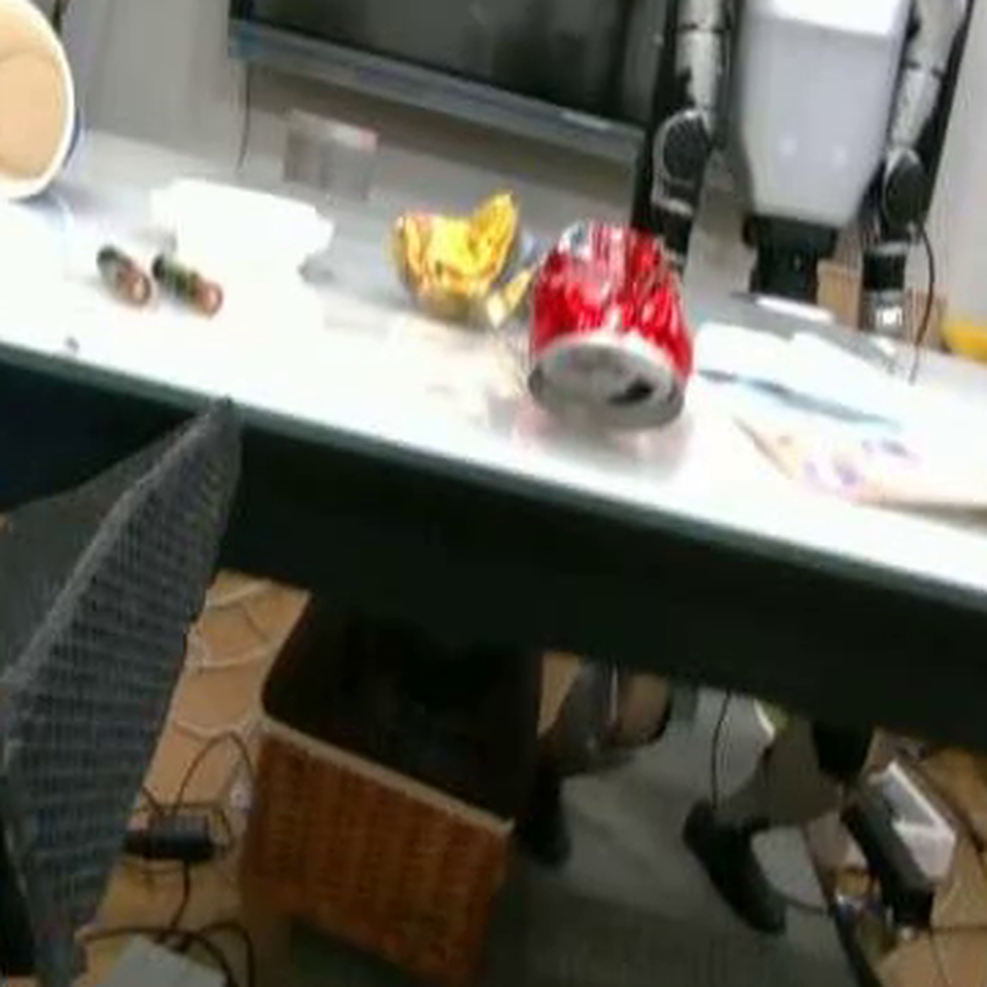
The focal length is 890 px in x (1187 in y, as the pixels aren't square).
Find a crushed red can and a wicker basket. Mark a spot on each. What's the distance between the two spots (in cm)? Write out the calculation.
Crushed red can: at (610, 344), depth ~ 28.2 cm
Wicker basket: at (366, 854), depth ~ 102.5 cm
Gap across the image ~ 45.7 cm
Depth gap = 102.5 - 28.2 = 74.3 cm
Straight-line distance = sqrt(gap across the image**2 + depth gap**2) = sqrt(45.7**2 + 74.3**2) = 87.2 cm
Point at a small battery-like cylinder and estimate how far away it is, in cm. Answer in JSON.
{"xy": [179, 278], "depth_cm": 34.9}
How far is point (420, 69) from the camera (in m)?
2.426
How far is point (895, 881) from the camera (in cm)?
138.1
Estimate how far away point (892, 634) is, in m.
0.278
